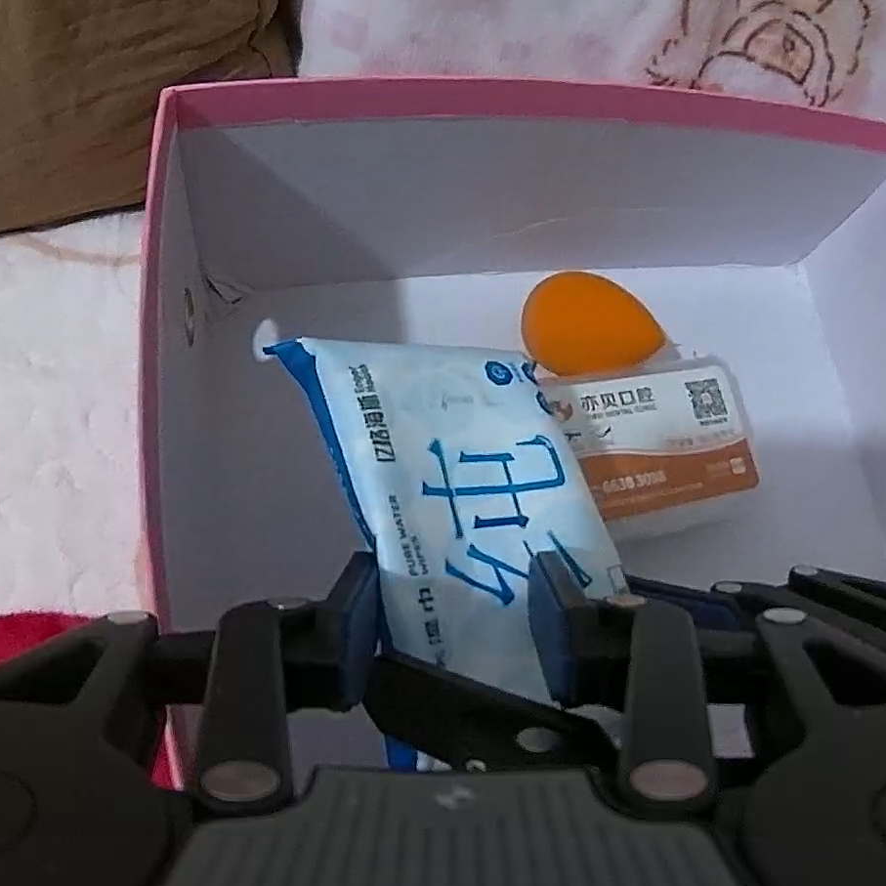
[request] If the camera may only move in a straight line, which of the orange egg-shaped sponge at (580, 323) or the blue-and-white tissue pack at (461, 478) is the longer trip to bump?
[reply] the orange egg-shaped sponge
[request] Is more or less of the orange egg-shaped sponge at (580, 323) found on the photo's right half than on its left half?
[reply] more
